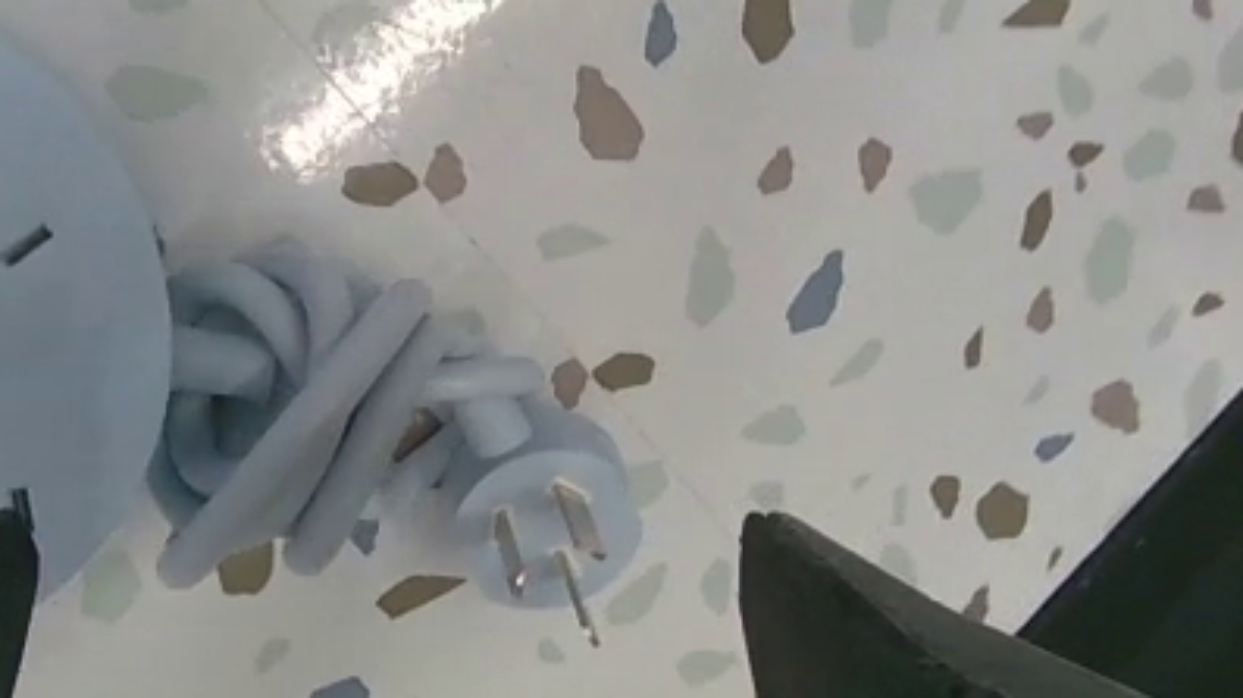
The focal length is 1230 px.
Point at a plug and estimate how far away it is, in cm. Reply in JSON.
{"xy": [543, 521], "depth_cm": 22.7}
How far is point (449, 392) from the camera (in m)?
0.220
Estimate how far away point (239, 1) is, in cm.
20.2
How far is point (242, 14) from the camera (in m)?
0.203
